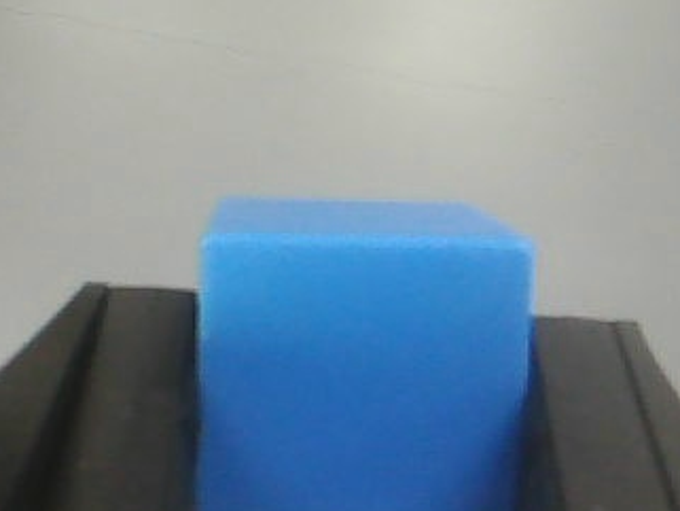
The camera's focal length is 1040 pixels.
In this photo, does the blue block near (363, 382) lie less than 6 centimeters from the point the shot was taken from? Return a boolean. False
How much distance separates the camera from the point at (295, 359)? 0.116 meters.
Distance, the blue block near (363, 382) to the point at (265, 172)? 1.451 meters.
